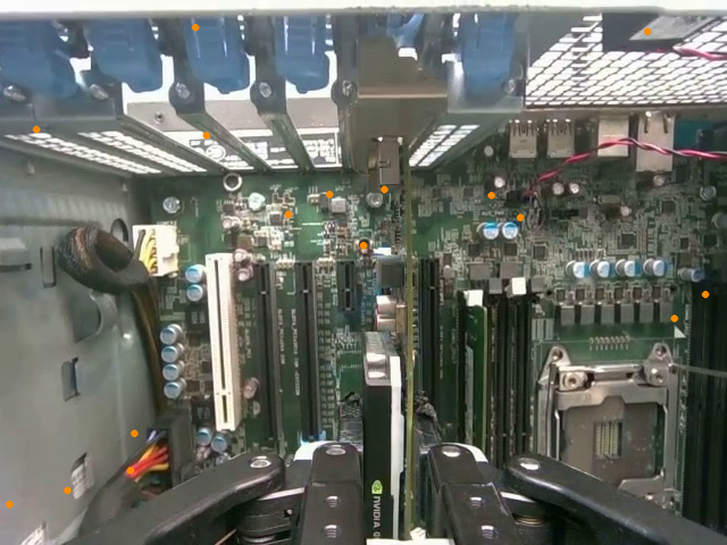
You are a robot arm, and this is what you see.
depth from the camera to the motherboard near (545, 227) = 8.9 in
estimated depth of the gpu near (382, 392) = 5.0 in
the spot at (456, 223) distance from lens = 8.8 in
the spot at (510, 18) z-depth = 3.8 in
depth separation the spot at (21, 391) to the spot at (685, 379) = 3.7 in
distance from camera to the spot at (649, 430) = 9.3 in
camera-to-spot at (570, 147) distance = 8.1 in
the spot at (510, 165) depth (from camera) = 8.6 in
